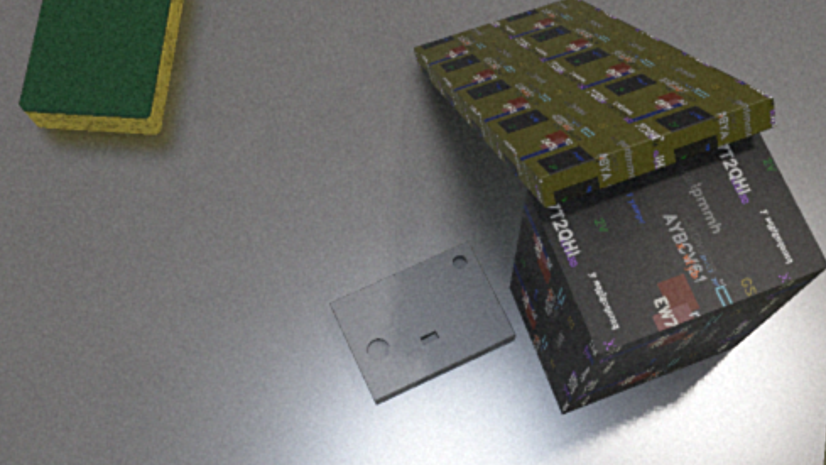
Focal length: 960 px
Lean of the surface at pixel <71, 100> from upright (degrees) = 89
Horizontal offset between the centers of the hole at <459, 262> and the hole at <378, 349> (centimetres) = 7
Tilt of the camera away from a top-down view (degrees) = 21
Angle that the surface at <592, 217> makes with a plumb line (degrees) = 90
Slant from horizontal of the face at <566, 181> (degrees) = 47
